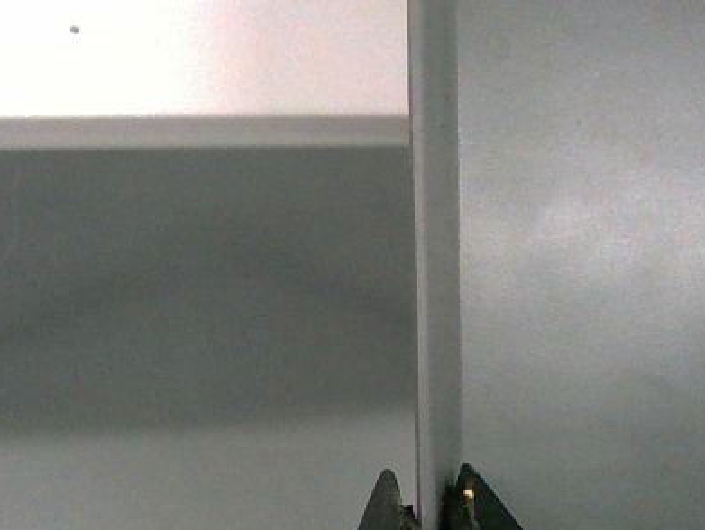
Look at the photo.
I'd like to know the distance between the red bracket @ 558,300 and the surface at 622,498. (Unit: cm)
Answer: There isn't a red bracket in this view.
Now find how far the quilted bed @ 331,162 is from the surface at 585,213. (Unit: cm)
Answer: There isn't a quilted bed in this view.
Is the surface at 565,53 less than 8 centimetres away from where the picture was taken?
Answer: No.
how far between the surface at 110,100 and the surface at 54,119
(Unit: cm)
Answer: It's about 2.1 centimetres.
